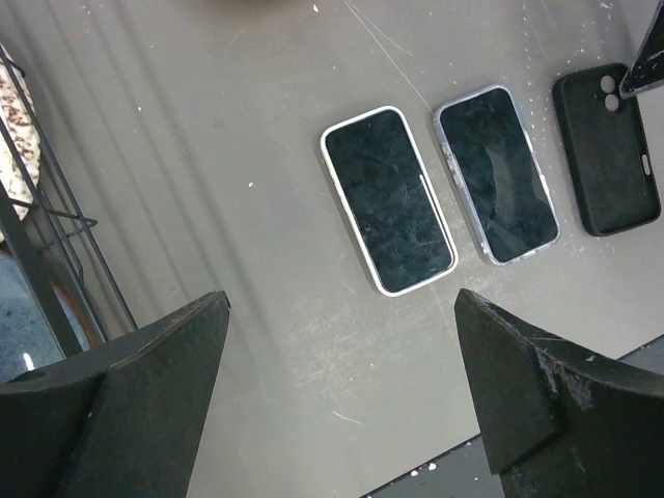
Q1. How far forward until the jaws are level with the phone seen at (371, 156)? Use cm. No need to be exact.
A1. about 20cm

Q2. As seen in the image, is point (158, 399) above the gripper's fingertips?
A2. no

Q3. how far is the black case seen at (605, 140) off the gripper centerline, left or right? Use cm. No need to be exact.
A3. right: 25cm

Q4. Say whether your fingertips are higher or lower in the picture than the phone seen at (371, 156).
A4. lower

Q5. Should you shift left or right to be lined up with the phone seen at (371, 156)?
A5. right

